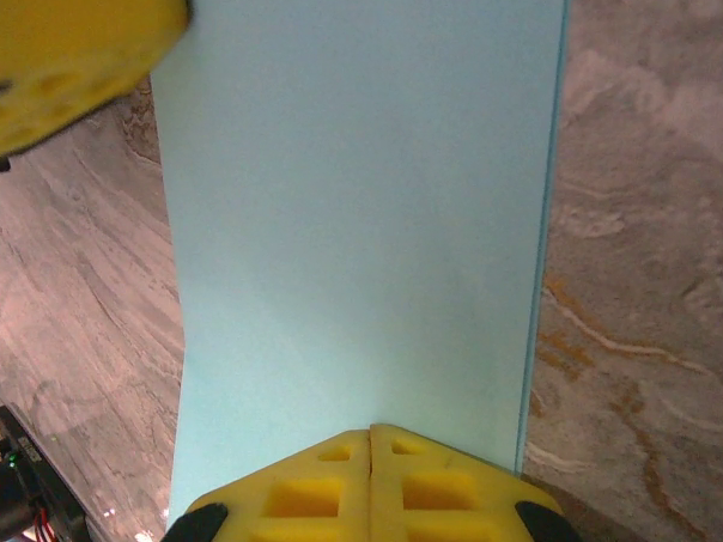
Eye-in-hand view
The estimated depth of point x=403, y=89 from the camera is 6.9 cm.
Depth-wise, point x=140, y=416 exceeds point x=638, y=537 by 12.8 cm.
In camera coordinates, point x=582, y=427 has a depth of 6.4 cm.
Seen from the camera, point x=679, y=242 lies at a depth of 5.1 cm.
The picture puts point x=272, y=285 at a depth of 10.3 cm.
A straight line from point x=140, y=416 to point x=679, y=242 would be 19.8 cm long.
